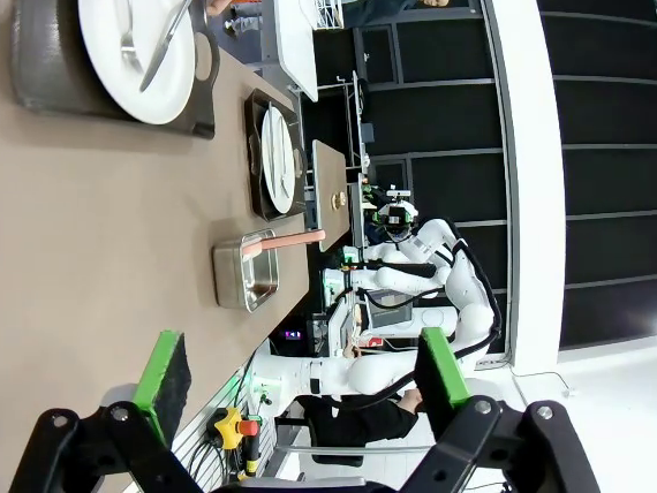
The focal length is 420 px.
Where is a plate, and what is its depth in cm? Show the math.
Pixel: (277, 148)
Edges: (271, 106), (283, 214)
Size in pixels = sqrt((283 - 271)^2 + (214 - 106)^2) = 109 px
Real size: about 25.6 cm
Distance = focal length * real size / size in pixels = 420 * 25.6 / 109 = 98.6 cm
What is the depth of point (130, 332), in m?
0.436
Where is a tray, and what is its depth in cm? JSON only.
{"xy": [256, 104], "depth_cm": 85.8}
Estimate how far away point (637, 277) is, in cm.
356.8
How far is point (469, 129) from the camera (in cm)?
413.5
